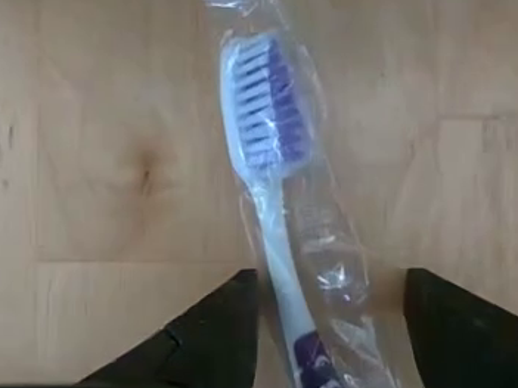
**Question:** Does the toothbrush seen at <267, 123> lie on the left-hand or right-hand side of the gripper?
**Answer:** Left.

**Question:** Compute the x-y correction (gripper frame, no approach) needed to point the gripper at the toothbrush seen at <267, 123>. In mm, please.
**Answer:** 14 mm to the left and 36 mm up.

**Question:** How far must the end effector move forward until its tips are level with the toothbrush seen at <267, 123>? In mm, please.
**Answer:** 9 mm.

